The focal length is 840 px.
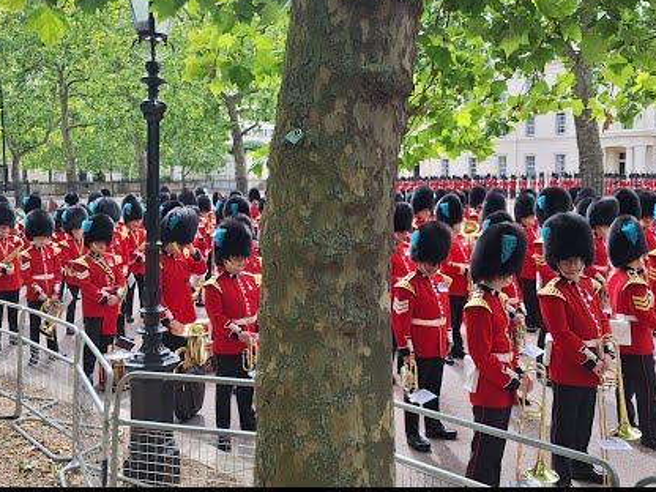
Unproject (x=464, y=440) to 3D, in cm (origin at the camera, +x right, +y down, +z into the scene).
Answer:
(120, 170, 745)

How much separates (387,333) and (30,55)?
3374 centimetres

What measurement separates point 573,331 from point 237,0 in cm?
334

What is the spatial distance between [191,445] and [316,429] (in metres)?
2.88

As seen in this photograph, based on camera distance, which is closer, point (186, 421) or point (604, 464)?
point (604, 464)

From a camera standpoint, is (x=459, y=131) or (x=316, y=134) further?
(x=459, y=131)

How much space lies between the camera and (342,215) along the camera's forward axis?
7.40ft

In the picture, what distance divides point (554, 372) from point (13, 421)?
468cm

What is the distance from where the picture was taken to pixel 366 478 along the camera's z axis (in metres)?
2.35

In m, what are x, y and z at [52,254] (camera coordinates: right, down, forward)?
(-3.65, 0.11, 11.38)

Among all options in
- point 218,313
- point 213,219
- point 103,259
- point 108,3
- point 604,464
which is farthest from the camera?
point 213,219

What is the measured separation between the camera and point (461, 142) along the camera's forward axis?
1015cm

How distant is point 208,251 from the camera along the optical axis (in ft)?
49.1

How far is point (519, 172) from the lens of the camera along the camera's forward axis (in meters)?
61.9

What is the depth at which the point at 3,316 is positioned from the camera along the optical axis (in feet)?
30.7

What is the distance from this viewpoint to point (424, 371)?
24.9 feet

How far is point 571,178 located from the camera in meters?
39.0

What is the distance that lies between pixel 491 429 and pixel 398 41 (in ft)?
6.32

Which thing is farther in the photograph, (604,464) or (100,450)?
(100,450)

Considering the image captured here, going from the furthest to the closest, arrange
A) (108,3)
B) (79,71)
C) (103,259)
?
(79,71)
(103,259)
(108,3)

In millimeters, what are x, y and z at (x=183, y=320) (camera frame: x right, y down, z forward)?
(-1488, 770, 8842)

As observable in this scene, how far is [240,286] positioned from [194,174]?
54608 millimetres

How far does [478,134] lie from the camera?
33.4 ft
